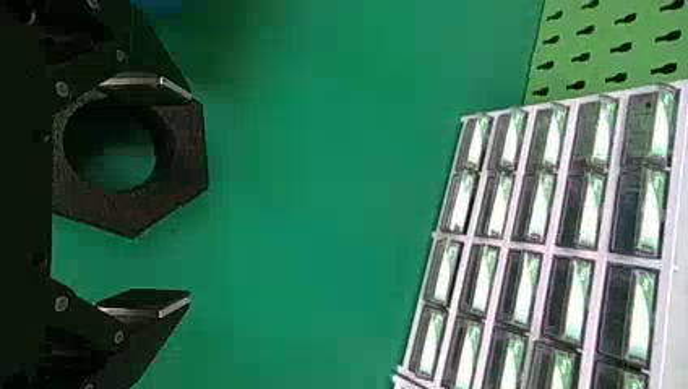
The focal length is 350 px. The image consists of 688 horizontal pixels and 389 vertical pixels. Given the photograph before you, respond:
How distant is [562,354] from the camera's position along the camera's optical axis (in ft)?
0.937

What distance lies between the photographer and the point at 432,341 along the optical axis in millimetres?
377

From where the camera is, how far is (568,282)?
310 mm

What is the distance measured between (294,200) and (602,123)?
0.300m

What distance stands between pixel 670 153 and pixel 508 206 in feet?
0.450

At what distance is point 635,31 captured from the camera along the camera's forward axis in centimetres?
49.3

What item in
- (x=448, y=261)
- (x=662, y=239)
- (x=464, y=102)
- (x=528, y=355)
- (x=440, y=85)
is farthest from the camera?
(x=464, y=102)

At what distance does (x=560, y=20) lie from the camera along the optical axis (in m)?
0.586

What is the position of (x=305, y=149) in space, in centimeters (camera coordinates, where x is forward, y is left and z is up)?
(31.7, 3.6, 4.3)

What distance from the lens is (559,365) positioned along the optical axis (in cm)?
28.3

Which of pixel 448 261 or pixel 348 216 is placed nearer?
pixel 348 216

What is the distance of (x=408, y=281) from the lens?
412 mm

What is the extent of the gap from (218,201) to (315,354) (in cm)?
17.2

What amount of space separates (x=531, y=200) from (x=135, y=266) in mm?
360

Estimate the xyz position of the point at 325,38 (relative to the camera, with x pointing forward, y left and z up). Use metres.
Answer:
(0.326, 0.019, 0.149)

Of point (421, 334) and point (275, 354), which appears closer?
point (275, 354)

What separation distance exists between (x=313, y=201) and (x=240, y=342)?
0.133 meters

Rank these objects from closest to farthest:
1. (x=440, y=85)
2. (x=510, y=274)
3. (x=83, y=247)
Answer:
1. (x=83, y=247)
2. (x=510, y=274)
3. (x=440, y=85)

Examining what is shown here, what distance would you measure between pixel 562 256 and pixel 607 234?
4.2 centimetres

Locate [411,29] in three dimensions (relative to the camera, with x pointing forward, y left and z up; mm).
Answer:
(401, -75, 193)

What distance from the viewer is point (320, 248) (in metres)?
0.329

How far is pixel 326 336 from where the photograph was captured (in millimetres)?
337

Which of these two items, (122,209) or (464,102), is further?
(464,102)
